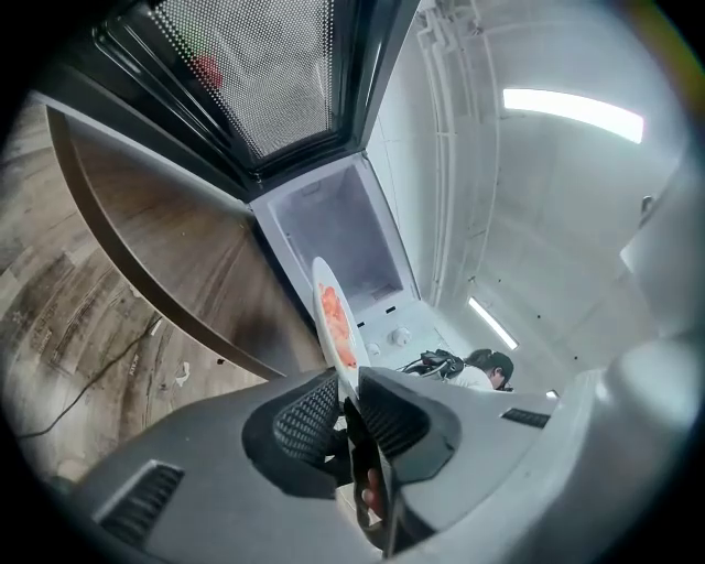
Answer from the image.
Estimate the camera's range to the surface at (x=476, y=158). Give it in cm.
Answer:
174.3 centimetres.
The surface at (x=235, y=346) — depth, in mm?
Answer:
125 millimetres.
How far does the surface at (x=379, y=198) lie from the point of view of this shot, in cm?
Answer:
28.9 centimetres.
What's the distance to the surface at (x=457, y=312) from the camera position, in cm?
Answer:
361.3 centimetres.
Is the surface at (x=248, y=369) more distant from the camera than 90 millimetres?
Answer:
Yes.
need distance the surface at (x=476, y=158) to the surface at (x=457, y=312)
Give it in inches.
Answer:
128.0 inches.
